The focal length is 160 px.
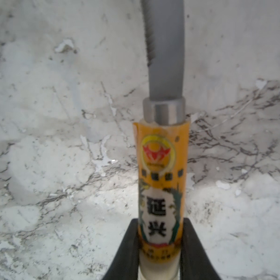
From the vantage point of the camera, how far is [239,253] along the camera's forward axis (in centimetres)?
12.2

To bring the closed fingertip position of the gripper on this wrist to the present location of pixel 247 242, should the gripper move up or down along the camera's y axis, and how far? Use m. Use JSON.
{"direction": "down", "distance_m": 0.027}

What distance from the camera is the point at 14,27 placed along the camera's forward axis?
0.308ft

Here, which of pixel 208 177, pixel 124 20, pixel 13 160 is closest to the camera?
pixel 124 20

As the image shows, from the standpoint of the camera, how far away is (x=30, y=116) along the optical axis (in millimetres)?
112

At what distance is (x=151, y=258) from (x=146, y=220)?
1.8 centimetres

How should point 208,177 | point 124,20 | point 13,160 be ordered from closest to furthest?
point 124,20 → point 208,177 → point 13,160

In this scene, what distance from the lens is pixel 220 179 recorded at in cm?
10.2

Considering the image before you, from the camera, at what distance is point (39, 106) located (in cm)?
10.8

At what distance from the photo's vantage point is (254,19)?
0.07m

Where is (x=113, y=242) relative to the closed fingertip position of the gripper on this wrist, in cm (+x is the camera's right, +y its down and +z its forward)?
(-3.3, 3.5, 4.7)

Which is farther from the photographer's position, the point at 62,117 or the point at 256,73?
the point at 62,117

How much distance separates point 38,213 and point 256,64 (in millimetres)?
188

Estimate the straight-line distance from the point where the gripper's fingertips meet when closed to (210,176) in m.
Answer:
0.05

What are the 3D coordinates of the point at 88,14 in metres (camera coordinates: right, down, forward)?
(-0.026, -0.061, 0.084)

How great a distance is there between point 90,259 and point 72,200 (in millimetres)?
65

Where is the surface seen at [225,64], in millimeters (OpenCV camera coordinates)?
(46, -38, 79)

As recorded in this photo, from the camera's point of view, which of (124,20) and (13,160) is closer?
(124,20)

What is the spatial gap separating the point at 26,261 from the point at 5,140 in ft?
0.41

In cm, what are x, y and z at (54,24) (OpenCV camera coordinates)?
(-4.5, -5.8, 8.9)

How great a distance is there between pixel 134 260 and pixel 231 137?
81 mm

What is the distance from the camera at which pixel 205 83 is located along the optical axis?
8.4cm

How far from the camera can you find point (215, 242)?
0.402 ft

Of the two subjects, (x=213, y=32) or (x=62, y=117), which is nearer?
(x=213, y=32)

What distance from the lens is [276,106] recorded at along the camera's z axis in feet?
0.27

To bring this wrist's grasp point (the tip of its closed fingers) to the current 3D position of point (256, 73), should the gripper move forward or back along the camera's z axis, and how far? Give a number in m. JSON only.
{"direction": "back", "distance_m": 0.017}
